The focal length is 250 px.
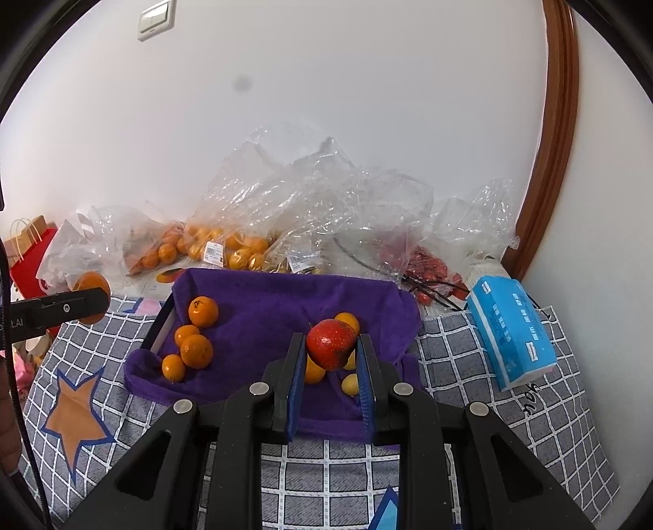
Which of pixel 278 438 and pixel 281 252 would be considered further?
pixel 281 252

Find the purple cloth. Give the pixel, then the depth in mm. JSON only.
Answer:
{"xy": [261, 302], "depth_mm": 354}

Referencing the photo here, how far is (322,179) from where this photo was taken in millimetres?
325

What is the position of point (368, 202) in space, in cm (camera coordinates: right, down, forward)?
(4.6, -9.5, 30.5)

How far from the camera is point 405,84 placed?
1.024 ft

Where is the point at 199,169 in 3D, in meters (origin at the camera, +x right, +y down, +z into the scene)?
(-0.255, -0.210, 0.407)

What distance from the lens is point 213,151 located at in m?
0.387

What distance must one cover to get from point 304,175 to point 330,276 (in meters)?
0.170

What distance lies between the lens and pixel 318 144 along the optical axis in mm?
389

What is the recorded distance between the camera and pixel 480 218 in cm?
36.8

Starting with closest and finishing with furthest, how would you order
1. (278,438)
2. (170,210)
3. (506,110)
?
1. (278,438)
2. (506,110)
3. (170,210)

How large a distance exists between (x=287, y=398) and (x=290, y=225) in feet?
1.115

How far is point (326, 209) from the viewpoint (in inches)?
13.43

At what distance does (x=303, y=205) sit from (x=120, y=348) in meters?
0.364

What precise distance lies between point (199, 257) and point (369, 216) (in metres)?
0.318

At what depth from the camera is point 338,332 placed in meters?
0.111

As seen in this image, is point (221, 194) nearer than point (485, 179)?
Yes

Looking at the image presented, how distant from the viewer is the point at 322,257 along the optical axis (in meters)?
0.378

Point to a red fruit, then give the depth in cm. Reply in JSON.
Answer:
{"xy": [331, 343], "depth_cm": 10.7}
